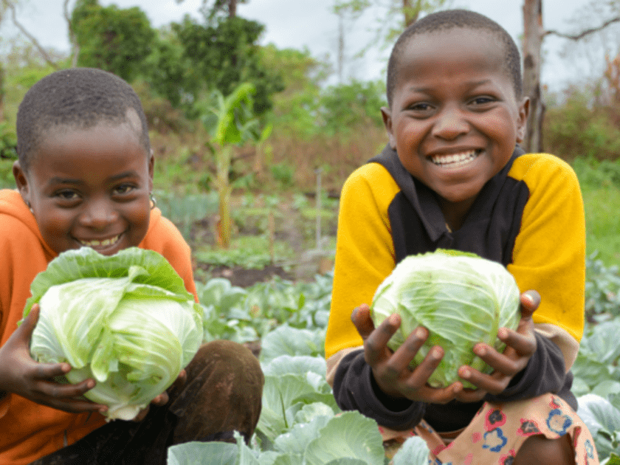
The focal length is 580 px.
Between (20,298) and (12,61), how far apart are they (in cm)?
3654

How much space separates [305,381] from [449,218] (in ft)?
2.63

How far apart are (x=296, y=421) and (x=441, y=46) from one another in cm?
136

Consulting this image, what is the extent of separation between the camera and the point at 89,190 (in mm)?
1631

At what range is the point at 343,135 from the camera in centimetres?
2293

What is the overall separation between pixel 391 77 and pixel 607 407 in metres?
1.51

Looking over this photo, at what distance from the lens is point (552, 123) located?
68.7ft

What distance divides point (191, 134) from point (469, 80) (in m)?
23.5

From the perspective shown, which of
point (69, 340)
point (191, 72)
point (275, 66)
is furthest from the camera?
point (275, 66)

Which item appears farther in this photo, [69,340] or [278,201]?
[278,201]

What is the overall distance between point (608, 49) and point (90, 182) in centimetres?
3076

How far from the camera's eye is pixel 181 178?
18.6m

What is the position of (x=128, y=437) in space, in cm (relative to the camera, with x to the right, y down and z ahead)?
(-59, 66, 183)

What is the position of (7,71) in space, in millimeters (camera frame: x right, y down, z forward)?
(-16846, -8953, 31224)

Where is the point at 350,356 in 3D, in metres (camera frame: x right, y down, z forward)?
(0.12, 0.37, 1.73)

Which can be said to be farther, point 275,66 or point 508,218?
point 275,66

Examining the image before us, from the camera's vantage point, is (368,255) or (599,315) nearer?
(368,255)

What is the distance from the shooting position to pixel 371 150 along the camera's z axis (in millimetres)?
20244

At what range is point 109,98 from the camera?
170 centimetres

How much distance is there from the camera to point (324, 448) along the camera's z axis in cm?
151

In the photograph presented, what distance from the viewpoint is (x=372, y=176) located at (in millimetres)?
1838

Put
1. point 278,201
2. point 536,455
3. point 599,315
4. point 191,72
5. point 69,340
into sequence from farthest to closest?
point 191,72 > point 278,201 > point 599,315 > point 536,455 > point 69,340

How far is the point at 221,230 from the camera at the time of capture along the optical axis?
9367mm
